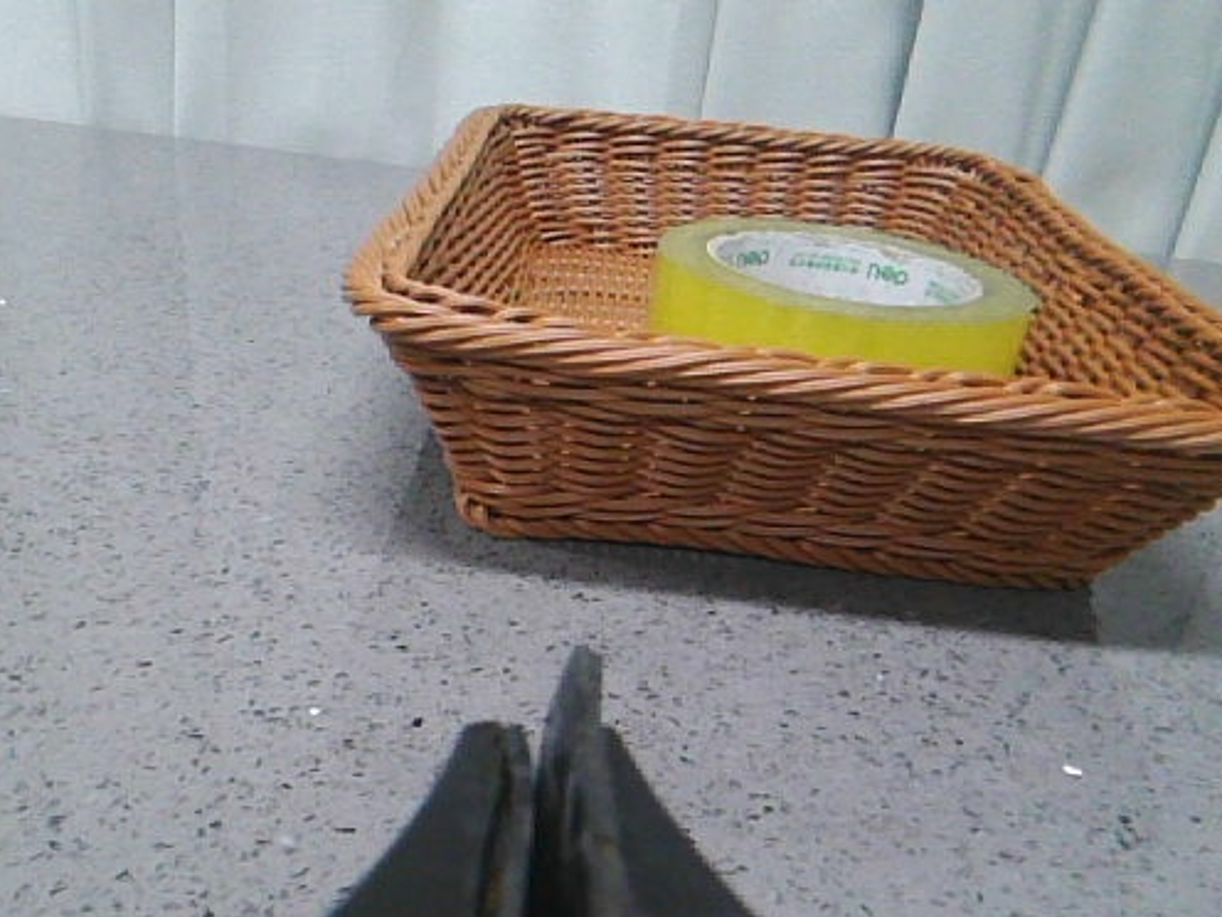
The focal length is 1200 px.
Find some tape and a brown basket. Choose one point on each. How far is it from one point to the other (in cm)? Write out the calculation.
Tape: pixel (737, 282), depth ≈ 33.0 cm
Brown basket: pixel (585, 425), depth ≈ 28.3 cm
Offset in the image plane ≈ 6.1 cm
Depth offset = 33.0 − 28.3 = 4.7 cm
Straight-line distance = √(offset in the image plane² + depth offset²) = √(6.1² + 4.7²) = 7.7 cm
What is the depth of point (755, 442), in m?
0.28
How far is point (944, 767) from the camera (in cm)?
25.2
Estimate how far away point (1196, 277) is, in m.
0.71
